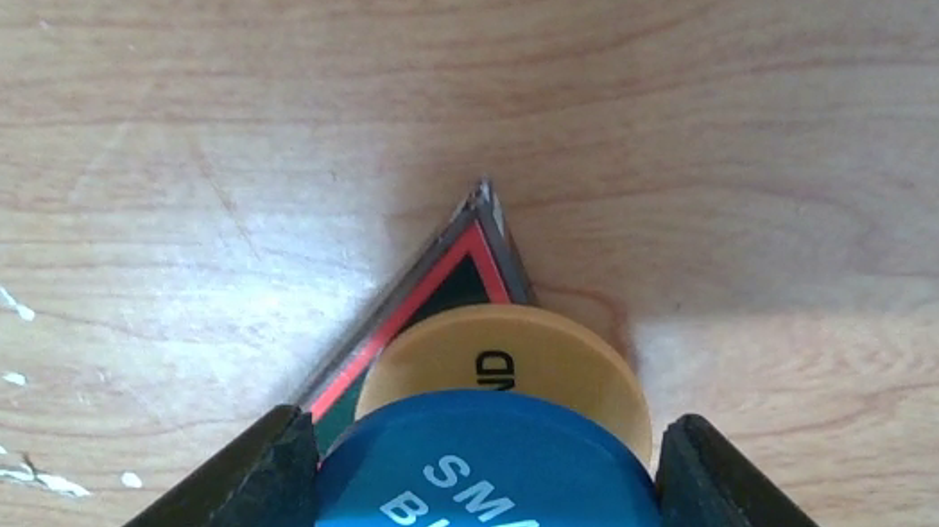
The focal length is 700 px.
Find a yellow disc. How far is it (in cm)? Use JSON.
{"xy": [522, 348], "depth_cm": 10.2}
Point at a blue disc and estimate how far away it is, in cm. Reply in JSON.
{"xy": [481, 509], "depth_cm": 9.0}
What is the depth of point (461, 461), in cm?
8.7
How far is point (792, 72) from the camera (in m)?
0.104
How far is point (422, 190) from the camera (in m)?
0.115
